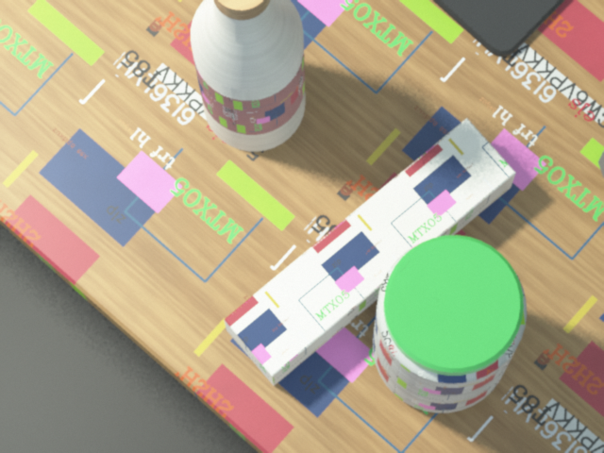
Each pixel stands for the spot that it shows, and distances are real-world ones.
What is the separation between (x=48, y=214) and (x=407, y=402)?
0.236m

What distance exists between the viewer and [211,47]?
123.1 cm

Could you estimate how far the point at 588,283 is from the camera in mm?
1366

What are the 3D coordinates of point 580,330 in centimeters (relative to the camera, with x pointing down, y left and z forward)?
(6.0, -16.0, 136.1)

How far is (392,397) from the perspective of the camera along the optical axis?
135.4cm

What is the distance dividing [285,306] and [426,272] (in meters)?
0.128

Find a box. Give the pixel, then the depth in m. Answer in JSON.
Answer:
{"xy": [367, 251], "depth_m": 1.331}

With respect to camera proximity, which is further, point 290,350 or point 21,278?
point 21,278

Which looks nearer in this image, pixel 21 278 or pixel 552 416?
pixel 552 416

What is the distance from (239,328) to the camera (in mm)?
1323

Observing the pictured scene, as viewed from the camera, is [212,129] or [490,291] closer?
[490,291]

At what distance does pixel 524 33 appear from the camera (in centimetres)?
138.9

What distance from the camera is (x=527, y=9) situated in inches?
54.81

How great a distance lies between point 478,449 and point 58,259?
0.266 metres

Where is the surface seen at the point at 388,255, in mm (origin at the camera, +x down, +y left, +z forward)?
(16, -49, 1331)

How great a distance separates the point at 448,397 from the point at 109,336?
0.735 meters

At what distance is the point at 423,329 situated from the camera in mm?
1216

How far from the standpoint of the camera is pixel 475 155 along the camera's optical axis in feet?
4.404
